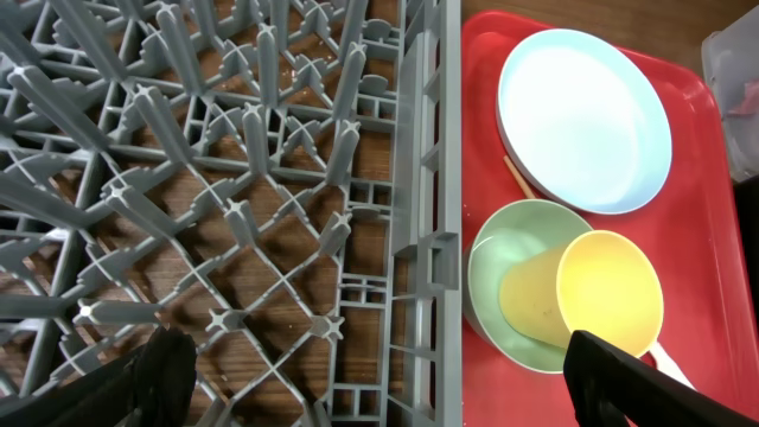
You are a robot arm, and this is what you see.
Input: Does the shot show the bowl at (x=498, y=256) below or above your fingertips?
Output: above
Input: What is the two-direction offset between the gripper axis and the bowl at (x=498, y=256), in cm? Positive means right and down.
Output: 9.5, 9.4
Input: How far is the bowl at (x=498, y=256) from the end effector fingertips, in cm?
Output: 23.5
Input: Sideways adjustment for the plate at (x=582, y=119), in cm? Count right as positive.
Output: 19.5
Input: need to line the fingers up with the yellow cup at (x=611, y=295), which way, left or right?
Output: right
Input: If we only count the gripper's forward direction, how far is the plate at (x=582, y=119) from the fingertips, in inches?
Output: 11.8
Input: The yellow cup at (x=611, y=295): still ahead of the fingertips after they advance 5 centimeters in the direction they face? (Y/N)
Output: Y
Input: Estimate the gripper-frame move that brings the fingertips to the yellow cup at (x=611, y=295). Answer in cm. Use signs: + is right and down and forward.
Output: 15.5, 8.9, 13.5
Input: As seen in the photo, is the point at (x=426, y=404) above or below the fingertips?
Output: below
